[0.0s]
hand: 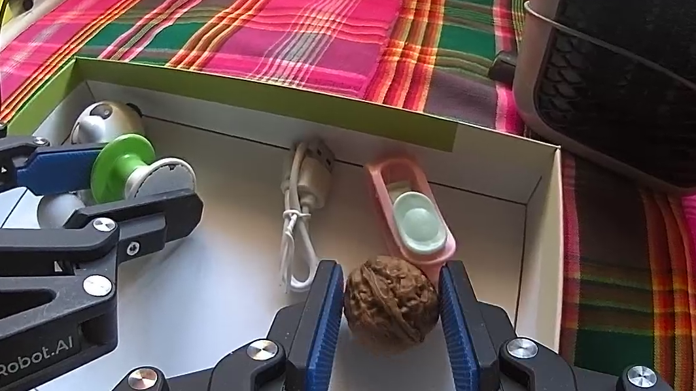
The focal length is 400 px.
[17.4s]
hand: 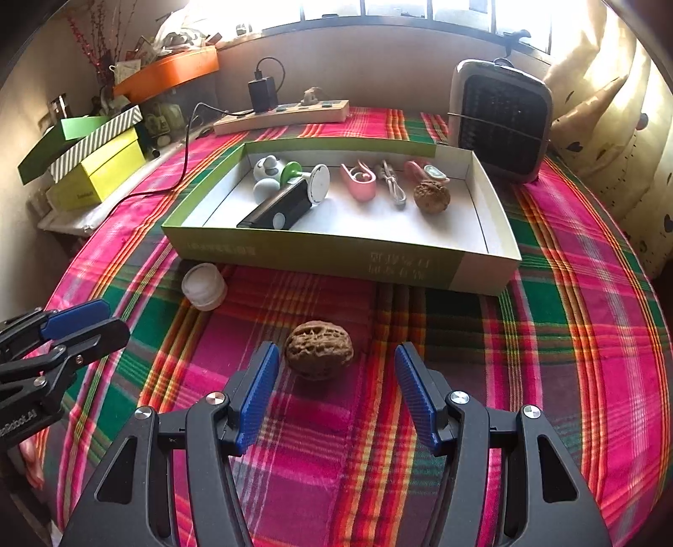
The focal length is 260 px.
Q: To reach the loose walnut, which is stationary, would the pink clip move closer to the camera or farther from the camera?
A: Closer
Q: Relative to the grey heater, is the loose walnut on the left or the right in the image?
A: Left
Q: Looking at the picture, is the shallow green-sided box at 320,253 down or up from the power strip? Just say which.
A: Down
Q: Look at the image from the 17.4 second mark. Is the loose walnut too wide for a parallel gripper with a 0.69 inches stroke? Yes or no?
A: Yes
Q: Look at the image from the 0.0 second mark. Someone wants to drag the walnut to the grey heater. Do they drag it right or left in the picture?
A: Right
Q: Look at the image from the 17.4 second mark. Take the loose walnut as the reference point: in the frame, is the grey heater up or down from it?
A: Up
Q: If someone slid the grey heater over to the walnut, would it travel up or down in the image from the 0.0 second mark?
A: Down
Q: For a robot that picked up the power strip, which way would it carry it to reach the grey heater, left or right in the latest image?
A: Right
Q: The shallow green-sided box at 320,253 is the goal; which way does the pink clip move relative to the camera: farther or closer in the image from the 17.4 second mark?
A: Closer
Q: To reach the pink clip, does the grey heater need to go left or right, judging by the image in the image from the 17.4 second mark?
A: Left
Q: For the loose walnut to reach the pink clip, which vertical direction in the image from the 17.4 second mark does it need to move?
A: Up
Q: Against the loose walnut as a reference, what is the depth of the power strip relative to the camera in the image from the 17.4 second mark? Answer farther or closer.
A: Farther
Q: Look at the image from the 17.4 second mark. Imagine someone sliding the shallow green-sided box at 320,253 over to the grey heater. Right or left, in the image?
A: Right
